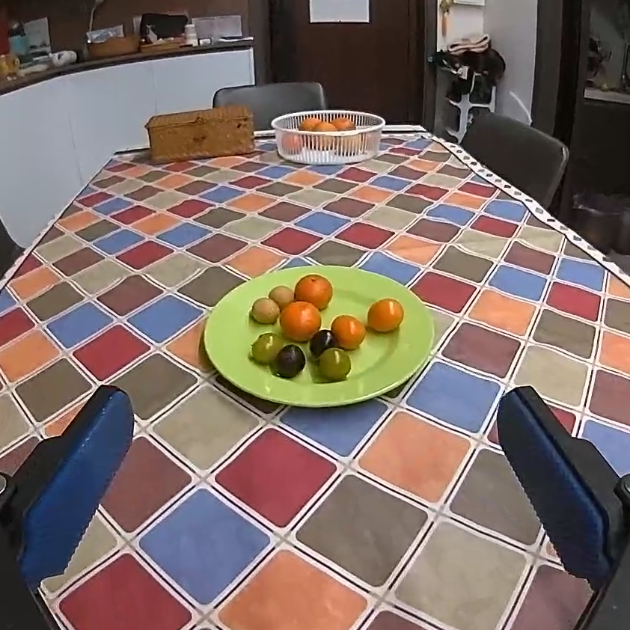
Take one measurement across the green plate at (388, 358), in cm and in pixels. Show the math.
Actual size ≈ 21.9 cm
Opposite edges: (204, 330), (432, 342)
Size in the image = sqrt((432 - 204)^2 + (342 - 330)^2) = 228 px
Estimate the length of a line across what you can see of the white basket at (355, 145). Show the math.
Actual size ≈ 23.5 cm
Opposite edges: (275, 137), (380, 137)
Size in the image = 380 - 275 = 105 px
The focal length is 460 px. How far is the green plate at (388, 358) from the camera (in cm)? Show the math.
Depth = focal length * actual size / size in the image = 460 * 21.9 / 228 = 44.2 cm
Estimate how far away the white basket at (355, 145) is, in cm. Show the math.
Depth = focal length * actual size / size in the image = 460 * 23.5 / 105 = 103.0 cm
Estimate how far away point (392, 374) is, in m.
0.385
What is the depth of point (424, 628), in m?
0.203
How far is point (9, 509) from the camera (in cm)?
6.3
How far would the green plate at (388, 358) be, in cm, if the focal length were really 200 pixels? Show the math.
Depth = focal length * actual size / size in the image = 200 * 21.9 / 228 = 19.2 cm
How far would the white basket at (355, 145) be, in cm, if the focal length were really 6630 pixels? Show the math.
Depth = focal length * actual size / size in the image = 6630 * 23.5 / 105 = 1483.9 cm
